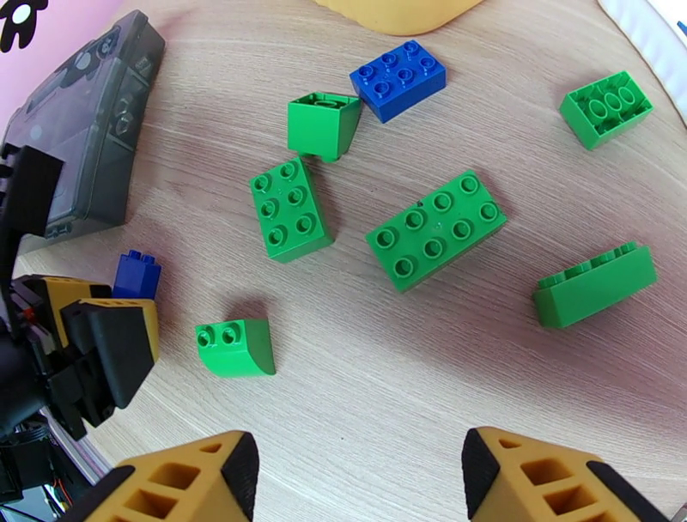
Input: The tall blue brick at (137, 276) sits toward which compass direction, east or west, if this photo was taken with the camera level and looking south?
Output: East.
Input: Suppose a tracker confused the two and placed the flat blue brick at (398, 80) at the tall blue brick at (137, 276)'s location. In the image, is its error toward the left or right?
Output: Left.
Input: On which side should I place a label so it sits over the organizer box at (86, 146), right or left?
Output: Left.
Input: Suppose the gripper picks items starting from the bottom of the frame and working up. Which of the tall blue brick at (137, 276) or the flat blue brick at (398, 80) does it pick first?
Output: The tall blue brick.
